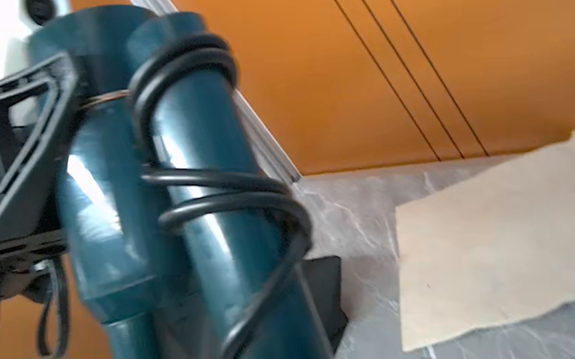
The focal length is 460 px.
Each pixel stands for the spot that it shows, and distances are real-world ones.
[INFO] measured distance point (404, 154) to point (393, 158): 3 centimetres
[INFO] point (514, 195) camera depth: 56 centimetres
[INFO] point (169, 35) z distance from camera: 15 centimetres
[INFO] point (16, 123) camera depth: 20 centimetres
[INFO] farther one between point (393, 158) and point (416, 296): Point (393, 158)
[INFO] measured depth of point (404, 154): 77 centimetres
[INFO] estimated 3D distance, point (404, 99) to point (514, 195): 19 centimetres
